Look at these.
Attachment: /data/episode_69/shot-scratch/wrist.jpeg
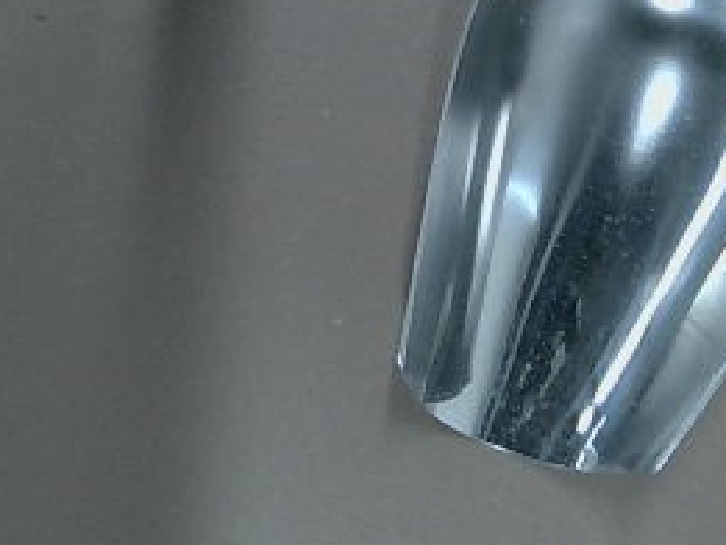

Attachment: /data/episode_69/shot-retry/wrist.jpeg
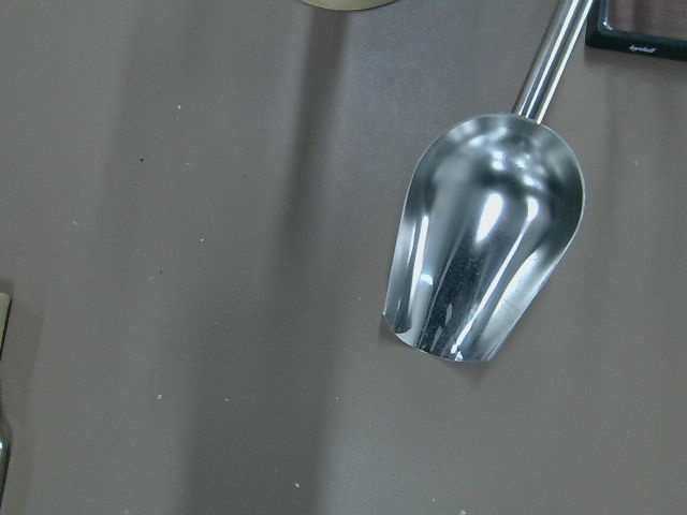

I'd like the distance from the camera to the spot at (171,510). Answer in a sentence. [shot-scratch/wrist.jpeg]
The range from the camera to the spot at (171,510) is 339 mm.
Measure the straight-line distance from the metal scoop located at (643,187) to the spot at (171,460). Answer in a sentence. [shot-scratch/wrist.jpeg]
The straight-line distance between the metal scoop located at (643,187) and the spot at (171,460) is 139 mm.
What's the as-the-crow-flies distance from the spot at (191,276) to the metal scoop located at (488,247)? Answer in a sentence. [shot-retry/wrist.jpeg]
The vector from the spot at (191,276) to the metal scoop located at (488,247) has a length of 189 mm.
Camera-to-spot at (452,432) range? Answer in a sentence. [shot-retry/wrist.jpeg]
From the lens, the spot at (452,432) is about 311 mm away.
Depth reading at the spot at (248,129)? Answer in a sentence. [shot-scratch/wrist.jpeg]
The depth of the spot at (248,129) is 336 mm.
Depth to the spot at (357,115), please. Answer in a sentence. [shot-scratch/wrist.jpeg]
The camera sees the spot at (357,115) at a depth of 337 mm.
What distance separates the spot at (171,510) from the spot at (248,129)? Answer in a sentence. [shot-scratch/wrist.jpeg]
The spot at (171,510) and the spot at (248,129) sit about 100 mm from each other.
